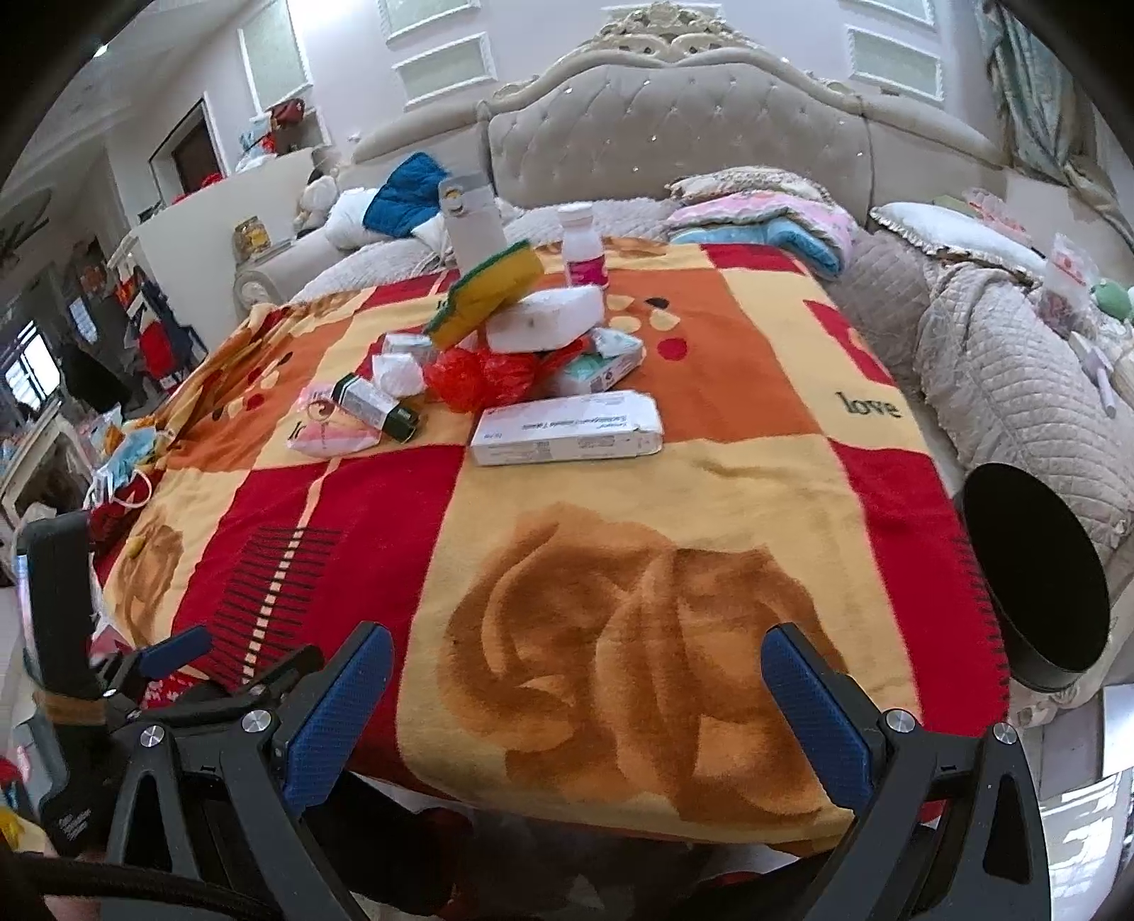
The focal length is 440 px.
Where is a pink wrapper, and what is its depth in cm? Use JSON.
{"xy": [330, 429], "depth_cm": 32.9}
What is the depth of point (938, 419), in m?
0.836
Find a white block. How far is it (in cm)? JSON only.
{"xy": [546, 323], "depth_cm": 26.3}
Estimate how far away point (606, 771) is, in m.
0.164
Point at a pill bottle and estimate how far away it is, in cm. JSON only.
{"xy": [582, 245], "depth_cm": 43.4}
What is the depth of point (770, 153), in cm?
104.6
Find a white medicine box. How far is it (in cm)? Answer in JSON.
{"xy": [568, 429], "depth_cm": 28.1}
